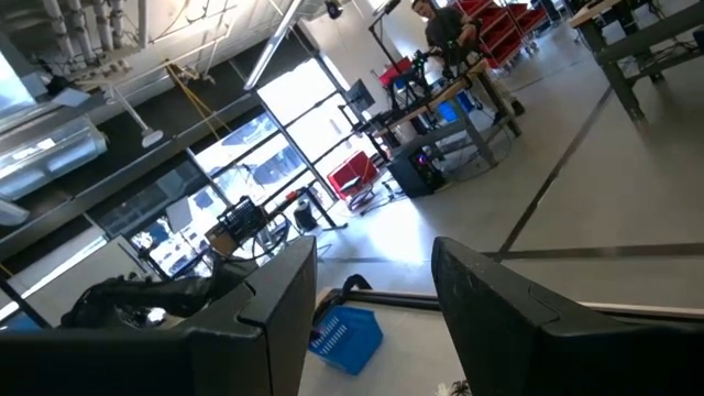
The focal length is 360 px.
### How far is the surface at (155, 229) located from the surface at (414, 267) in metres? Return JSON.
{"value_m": 3.2}

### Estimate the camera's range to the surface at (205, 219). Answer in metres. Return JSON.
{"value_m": 4.3}

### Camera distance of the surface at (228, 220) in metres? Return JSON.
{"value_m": 4.1}

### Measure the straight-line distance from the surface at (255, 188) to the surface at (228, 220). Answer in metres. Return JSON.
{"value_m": 0.6}

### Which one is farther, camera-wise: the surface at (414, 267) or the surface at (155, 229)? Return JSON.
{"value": "surface at (155, 229)"}

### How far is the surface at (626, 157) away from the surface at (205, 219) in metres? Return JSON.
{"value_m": 4.1}

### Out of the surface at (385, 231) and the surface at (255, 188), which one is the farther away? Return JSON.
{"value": "surface at (255, 188)"}

